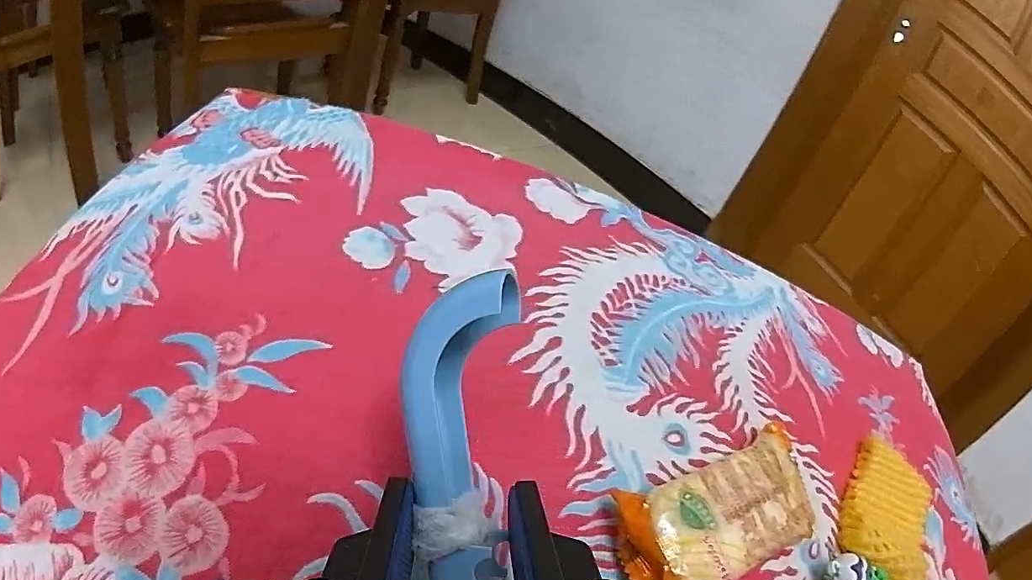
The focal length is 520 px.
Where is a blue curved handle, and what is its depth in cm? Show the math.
Pixel: (485, 303)
Opposite edges: (416, 503), (478, 275)
Span in pixels = sqrt((478 - 416)^2 + (503 - 275)^2) = 236 px
Real span: about 5.4 cm
Depth = focal length * real span / span in pixels = 520 * 5.4 / 236 = 11.9 cm
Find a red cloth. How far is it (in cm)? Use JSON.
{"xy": [163, 424], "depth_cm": 13.8}
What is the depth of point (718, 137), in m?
1.209
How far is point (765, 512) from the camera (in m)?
0.152
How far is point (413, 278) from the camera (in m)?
0.207
